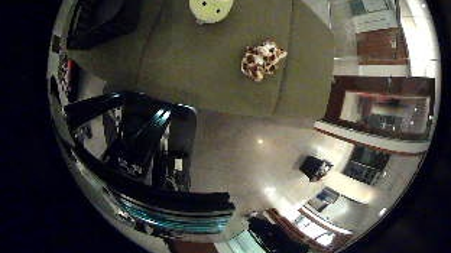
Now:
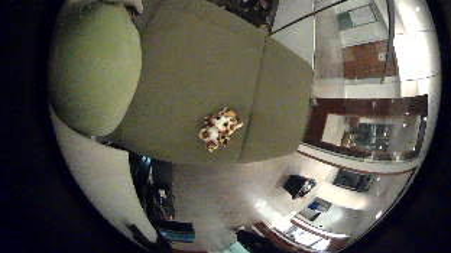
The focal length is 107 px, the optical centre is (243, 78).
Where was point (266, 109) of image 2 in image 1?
[300, 56]
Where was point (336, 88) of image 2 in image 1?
[351, 66]
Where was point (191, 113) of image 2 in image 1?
[231, 43]
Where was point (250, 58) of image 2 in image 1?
[283, 7]
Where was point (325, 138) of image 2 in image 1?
[343, 115]
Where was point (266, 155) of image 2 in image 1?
[300, 110]
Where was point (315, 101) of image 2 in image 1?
[333, 79]
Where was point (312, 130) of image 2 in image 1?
[331, 108]
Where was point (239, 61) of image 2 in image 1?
[273, 6]
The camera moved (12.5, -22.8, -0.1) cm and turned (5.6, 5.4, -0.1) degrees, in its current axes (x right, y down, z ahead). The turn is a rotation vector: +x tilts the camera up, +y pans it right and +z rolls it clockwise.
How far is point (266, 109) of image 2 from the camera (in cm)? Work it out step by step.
Same point in image 1: (300, 56)
Lens distortion: too large to triangulate
Depth by eye ≈ 56.6 cm
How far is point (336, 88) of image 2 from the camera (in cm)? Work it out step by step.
Same point in image 1: (351, 66)
Lens distortion: too large to triangulate
Depth by eye ≈ 150.1 cm
